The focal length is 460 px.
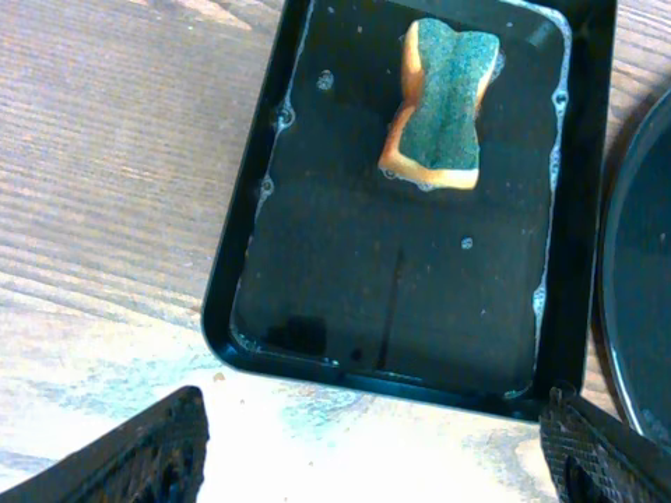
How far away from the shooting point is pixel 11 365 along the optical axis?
232 millimetres

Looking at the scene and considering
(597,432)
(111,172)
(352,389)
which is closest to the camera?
(597,432)

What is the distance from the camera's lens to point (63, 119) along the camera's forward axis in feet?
0.84

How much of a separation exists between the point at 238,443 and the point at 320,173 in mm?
149

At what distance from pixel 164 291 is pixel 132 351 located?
33 mm

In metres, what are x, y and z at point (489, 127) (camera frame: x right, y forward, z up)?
(0.096, 0.273, 0.077)

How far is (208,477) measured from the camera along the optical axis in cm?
22.9

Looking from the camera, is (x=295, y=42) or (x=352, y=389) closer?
(x=352, y=389)

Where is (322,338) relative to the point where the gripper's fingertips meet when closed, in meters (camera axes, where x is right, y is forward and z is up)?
(-0.014, 0.149, -0.013)

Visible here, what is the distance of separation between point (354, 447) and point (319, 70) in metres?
0.21

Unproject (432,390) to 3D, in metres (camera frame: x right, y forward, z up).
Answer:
(0.053, 0.244, -0.076)

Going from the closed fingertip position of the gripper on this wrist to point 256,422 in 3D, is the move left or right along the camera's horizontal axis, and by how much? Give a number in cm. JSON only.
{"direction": "left", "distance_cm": 4.7}

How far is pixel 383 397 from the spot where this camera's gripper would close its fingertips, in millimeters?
155

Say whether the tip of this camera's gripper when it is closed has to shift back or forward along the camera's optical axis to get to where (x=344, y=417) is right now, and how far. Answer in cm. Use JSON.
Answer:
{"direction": "forward", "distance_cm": 14.4}

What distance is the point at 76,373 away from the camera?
234 mm

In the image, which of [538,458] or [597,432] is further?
[538,458]

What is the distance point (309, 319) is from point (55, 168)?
15.5cm

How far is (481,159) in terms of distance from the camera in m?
0.27

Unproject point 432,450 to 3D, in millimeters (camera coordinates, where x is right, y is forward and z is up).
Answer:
(52, 239, -107)

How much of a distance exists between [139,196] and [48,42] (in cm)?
10.2

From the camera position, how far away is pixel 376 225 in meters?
0.26

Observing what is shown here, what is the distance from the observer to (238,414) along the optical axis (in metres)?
0.23

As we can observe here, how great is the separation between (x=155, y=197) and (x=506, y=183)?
7.90 inches

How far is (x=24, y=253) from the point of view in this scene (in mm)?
242

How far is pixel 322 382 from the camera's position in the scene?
0.755 ft

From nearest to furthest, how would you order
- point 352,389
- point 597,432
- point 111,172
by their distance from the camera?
point 597,432 < point 352,389 < point 111,172

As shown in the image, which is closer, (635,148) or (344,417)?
(344,417)
